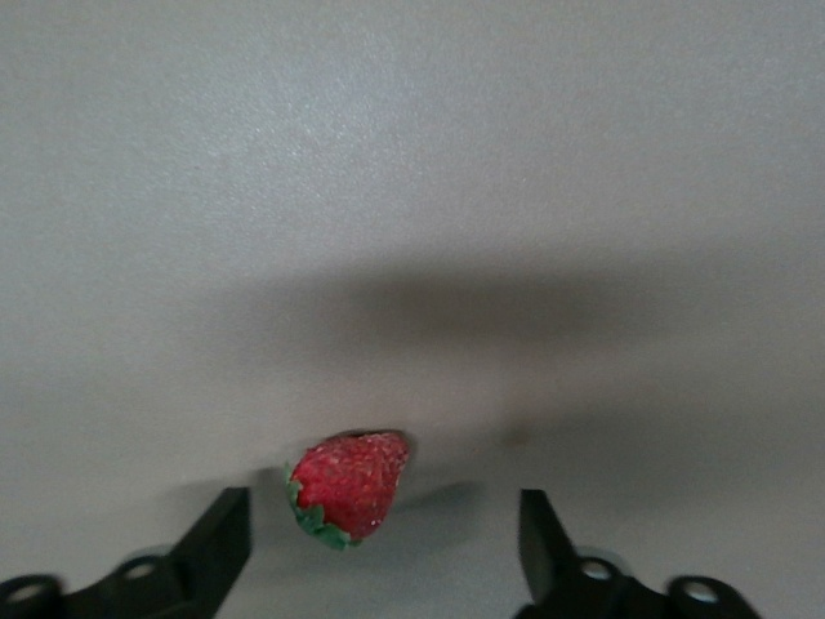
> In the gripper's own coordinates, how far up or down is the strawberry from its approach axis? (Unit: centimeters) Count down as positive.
-2.0
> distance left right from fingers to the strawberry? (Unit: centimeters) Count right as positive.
-1.0
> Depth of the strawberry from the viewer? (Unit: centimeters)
13.3
